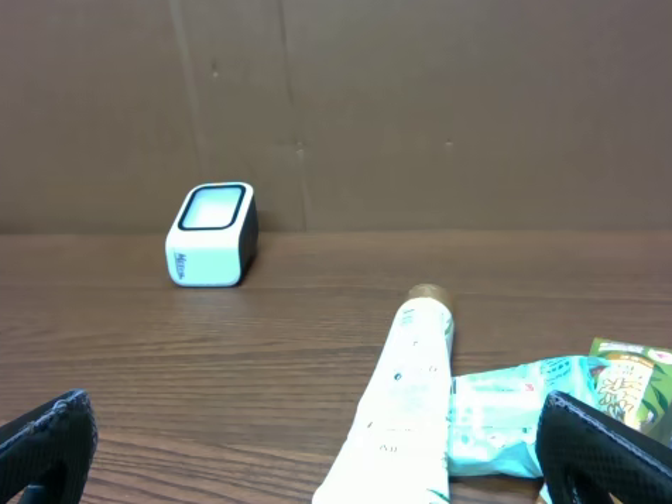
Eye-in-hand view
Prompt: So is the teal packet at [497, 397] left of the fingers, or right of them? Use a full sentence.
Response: Relative to my fingers, the teal packet at [497, 397] is on my right.

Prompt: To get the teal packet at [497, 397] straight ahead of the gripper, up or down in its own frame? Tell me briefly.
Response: Shift down.

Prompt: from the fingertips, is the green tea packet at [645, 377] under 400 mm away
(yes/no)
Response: Yes

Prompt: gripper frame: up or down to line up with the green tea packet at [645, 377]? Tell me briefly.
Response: Go down.

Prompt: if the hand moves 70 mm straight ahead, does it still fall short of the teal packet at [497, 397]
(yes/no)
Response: Yes

